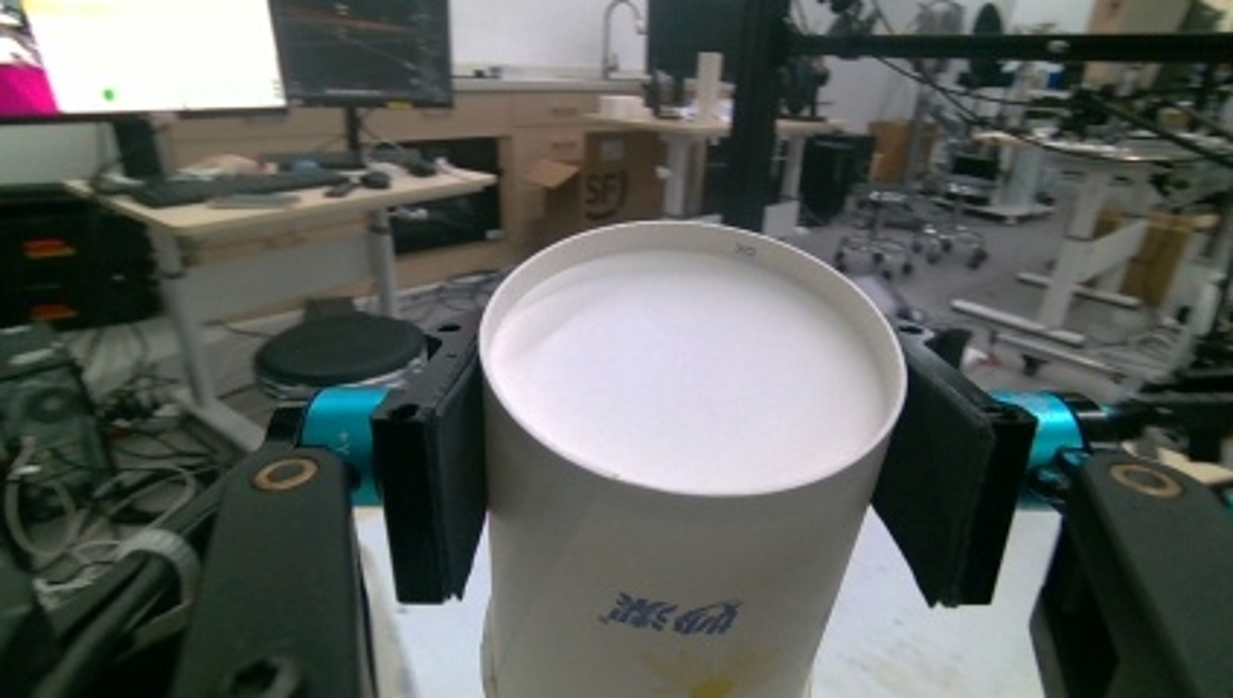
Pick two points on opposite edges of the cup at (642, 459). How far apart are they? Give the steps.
Physical size ≈ 4.9 cm
Endpoints: (487, 459), (882, 459)
Size in the image = 882 − 487 = 395 px
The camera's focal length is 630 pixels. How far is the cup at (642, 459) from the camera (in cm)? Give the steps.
Distance from the camera = focal length × physical size / size in the image = 630 × 4.9 / 395 = 7.8 cm
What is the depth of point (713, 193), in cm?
252.3
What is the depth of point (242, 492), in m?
0.07
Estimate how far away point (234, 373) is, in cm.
192.8
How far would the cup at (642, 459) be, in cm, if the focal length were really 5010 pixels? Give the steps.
Distance from the camera = focal length × physical size / size in the image = 5010 × 4.9 / 395 = 62.1 cm
